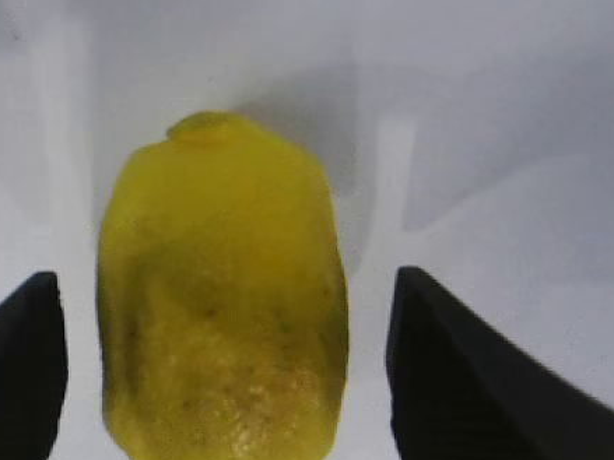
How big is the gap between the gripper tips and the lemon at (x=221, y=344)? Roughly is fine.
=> 2 centimetres
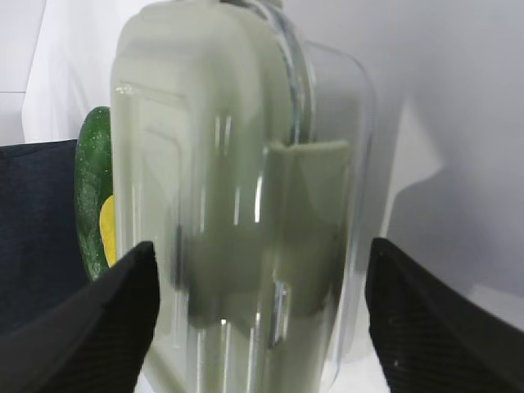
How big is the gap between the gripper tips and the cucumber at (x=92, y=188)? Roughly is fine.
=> 22 centimetres
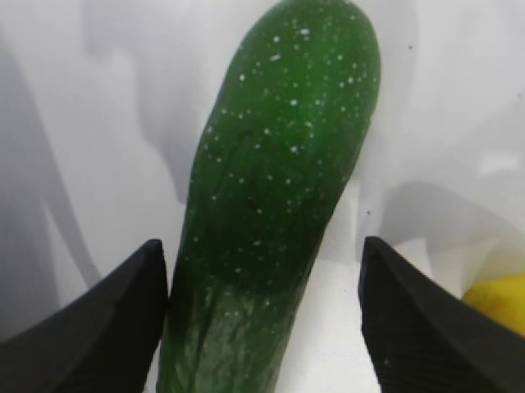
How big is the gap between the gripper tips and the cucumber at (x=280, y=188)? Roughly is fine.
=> 4 centimetres
